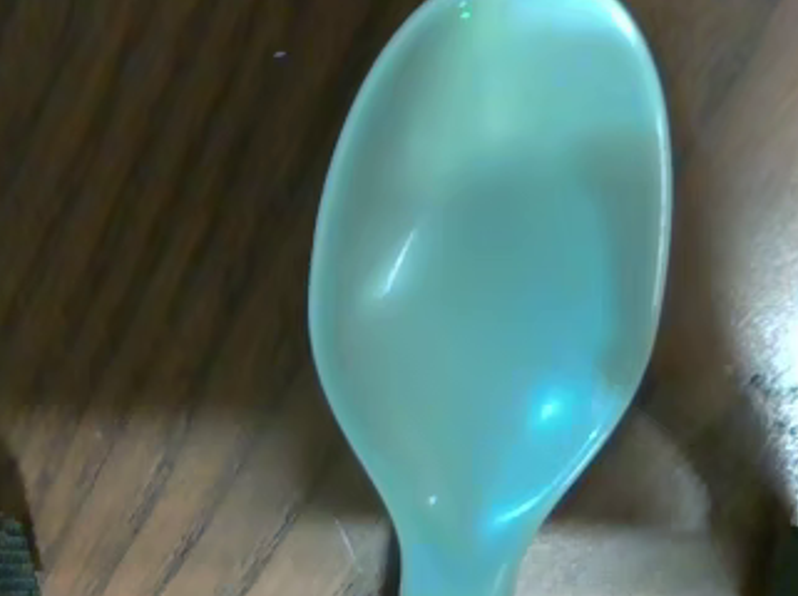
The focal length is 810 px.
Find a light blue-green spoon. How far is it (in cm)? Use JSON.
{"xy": [488, 257], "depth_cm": 7.8}
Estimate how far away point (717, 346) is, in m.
0.086
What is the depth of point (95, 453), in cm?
9.3
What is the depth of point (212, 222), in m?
0.082
